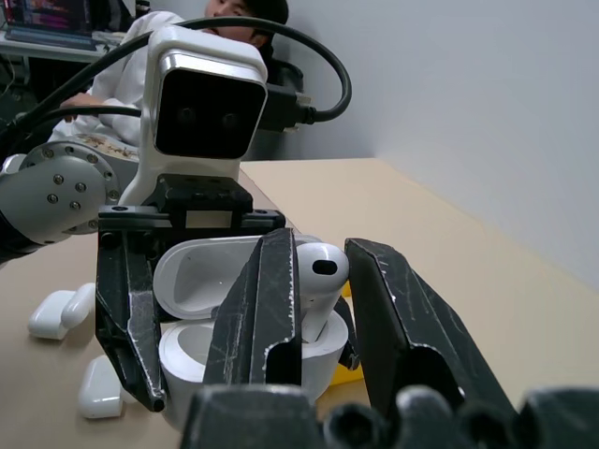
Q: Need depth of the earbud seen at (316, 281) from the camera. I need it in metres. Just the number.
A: 0.097
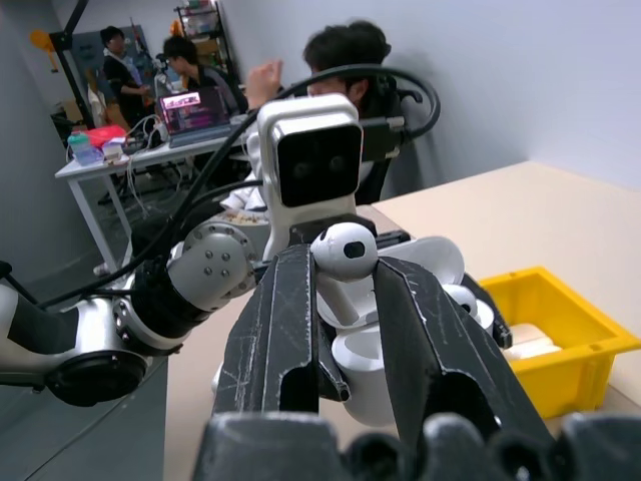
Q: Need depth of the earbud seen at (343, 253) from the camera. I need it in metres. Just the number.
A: 0.097
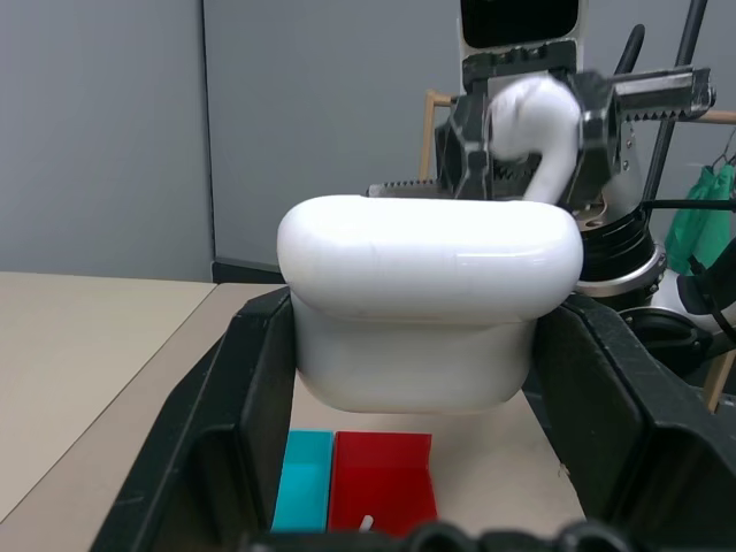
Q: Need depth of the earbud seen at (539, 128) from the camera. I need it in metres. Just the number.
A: 0.119
